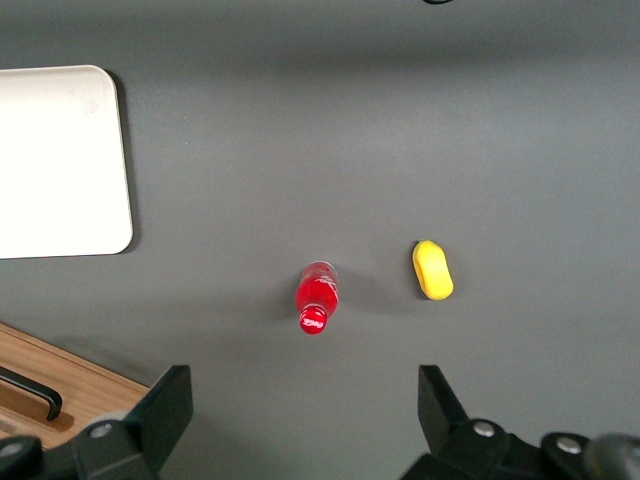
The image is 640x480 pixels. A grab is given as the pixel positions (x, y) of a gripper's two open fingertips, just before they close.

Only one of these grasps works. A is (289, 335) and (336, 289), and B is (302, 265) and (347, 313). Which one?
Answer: A

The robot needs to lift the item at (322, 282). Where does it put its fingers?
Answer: [[292, 288], [337, 337]]

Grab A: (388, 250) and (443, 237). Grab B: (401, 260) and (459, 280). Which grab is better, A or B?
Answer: B

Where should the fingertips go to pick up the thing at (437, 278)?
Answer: [[409, 274], [449, 263]]

